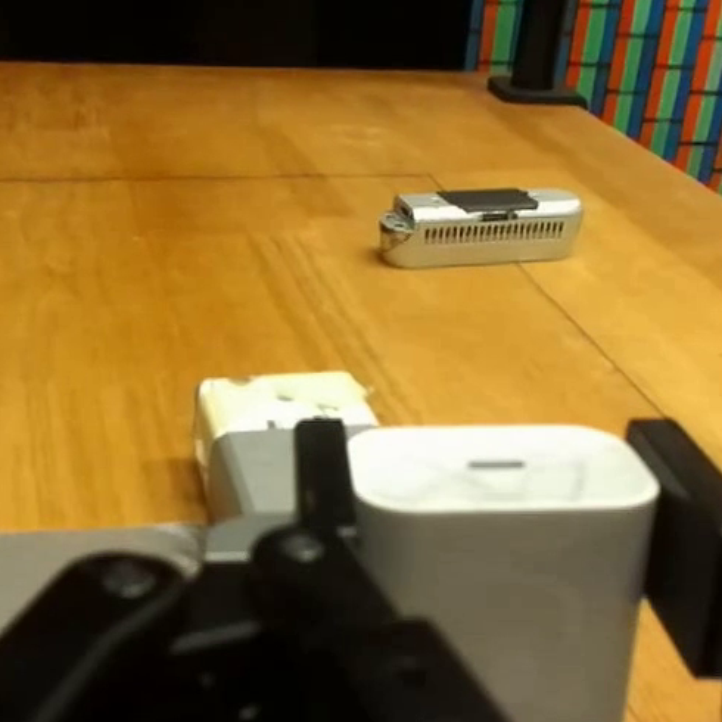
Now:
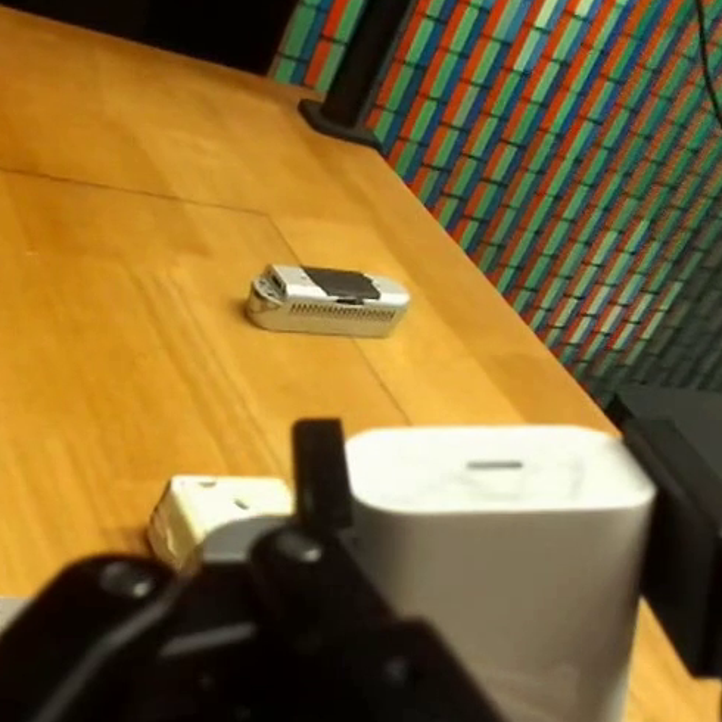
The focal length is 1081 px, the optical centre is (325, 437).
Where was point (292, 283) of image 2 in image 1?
[421, 208]
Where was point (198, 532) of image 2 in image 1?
[219, 432]
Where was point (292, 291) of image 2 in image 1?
[421, 215]
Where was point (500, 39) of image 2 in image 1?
out of view
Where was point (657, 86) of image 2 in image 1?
out of view
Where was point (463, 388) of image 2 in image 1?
[669, 292]
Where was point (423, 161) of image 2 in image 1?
[680, 137]
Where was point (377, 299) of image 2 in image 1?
[535, 210]
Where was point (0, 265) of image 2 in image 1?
[101, 251]
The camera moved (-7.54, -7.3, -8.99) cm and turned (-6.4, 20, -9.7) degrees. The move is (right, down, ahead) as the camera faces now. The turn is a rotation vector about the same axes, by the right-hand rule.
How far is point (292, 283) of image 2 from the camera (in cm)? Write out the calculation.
Match in image 1: (421, 208)
Lens distortion: small
With the camera's turn undone = (421, 208) rotated by (6.4, -20, 9.7) degrees = (86, 58)
Parallax in y = 58 - 283 = -225 px
Pixels from centre = 58 - 437 = -379 px
Depth = (focal length * move down - pixels from centre * move ahead) / parallax = (1081 * (-7.3) - (-379) * (-8.99)) / (-225) = (-7891.3 - 3407.21) / (-225) = -11298.51 / (-225) = 50.2 cm
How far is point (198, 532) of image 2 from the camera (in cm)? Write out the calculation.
Match in image 1: (219, 432)
Lens distortion: small
With the camera's turn undone = (219, 432) rotated by (6.4, -20, 9.7) degrees = (-180, 249)
Parallax in x = -180 - 198 = -378 px
Pixels from centre = -180 - 325 = -505 px
Depth = (focal length * move right - pixels from centre * move ahead) / parallax = (1081 * (-7.54) - (-505) * (-8.99)) / (-378) = (-8150.74 - 4539.95) / (-378) = -12690.69 / (-378) = 33.6 cm
